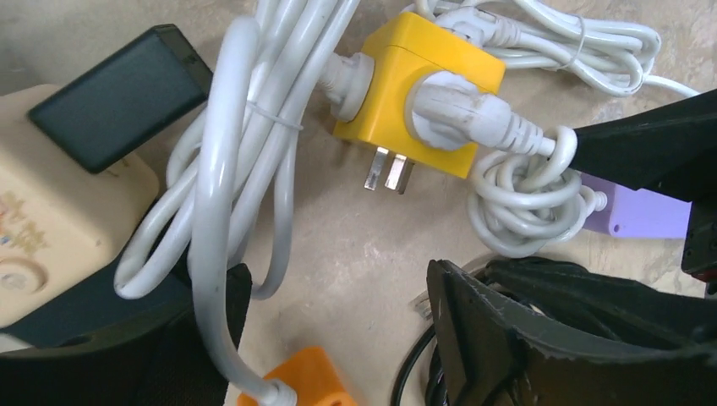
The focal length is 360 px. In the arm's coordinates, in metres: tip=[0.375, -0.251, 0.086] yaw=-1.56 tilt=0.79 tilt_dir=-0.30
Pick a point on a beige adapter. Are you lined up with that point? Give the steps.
Beige adapter: pixel (73, 211)
Spot straight below the gripper: (312, 234)
Offset right in the image ≈ -0.089 m
Offset up in the image ≈ 0.025 m
Image right, in the arm's axes = (cos(yaw), sin(yaw)) = (cos(-1.56), sin(-1.56)) = (0.011, -1.000)
Image up, in the arm's axes = (-sin(yaw), cos(yaw)) = (1.000, 0.011)
Move = offset right × image right + offset up × image up = -0.089 × (0.011, -1.000) + 0.025 × (1.000, 0.011) = (0.024, 0.089) m
Goal = tip + move = (0.375, -0.251) + (0.024, 0.089) = (0.399, -0.162) m
Length of the move = √(0.024² + 0.089²) = 0.092 m
Lined up (within 0.02 m)? 0.092 ≥ 0.02, so no
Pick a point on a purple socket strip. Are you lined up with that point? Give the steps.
Purple socket strip: pixel (643, 215)
Spot straight below the gripper: (312, 234)
Offset right in the image ≈ 0.240 m
Offset up in the image ≈ 0.008 m
Image right, in the arm's axes = (cos(yaw), sin(yaw)) = (cos(-1.56), sin(-1.56)) = (0.011, -1.000)
Image up, in the arm's axes = (-sin(yaw), cos(yaw)) = (1.000, 0.011)
Move = offset right × image right + offset up × image up = 0.240 × (0.011, -1.000) + 0.008 × (1.000, 0.011) = (0.011, -0.240) m
Goal = tip + move = (0.375, -0.251) + (0.011, -0.240) = (0.386, -0.491) m
Length of the move = √(0.011² + (-0.240)²) = 0.240 m
Lined up (within 0.02 m)? 0.240 ≥ 0.02, so no
